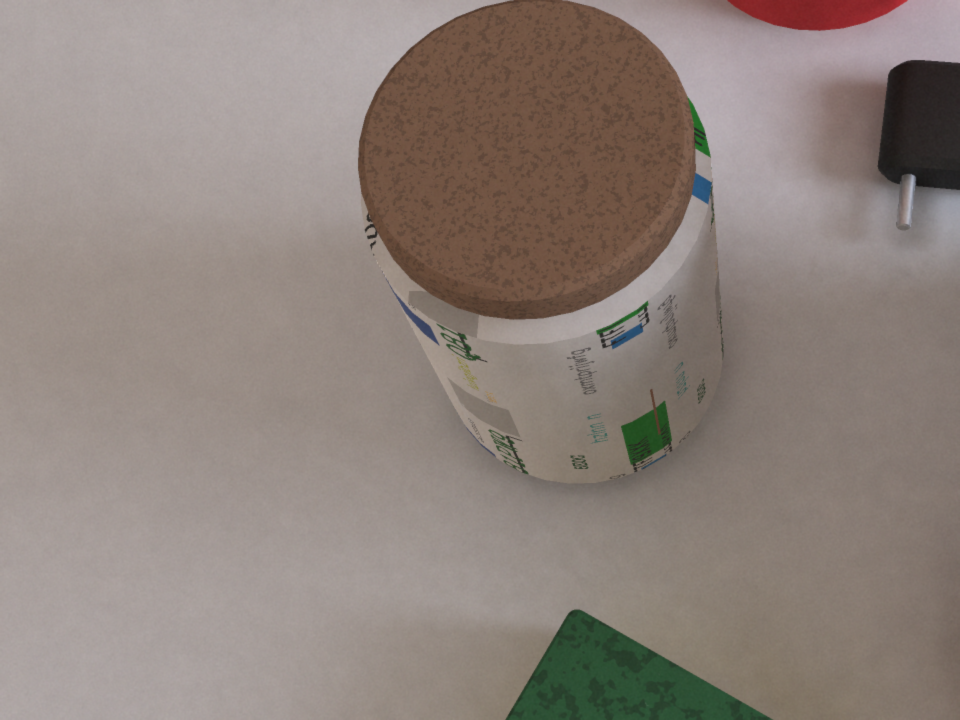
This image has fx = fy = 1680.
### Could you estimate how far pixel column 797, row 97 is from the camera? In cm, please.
53.7 cm

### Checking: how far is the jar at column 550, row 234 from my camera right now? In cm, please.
37.8 cm

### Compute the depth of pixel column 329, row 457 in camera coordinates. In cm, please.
51.9 cm

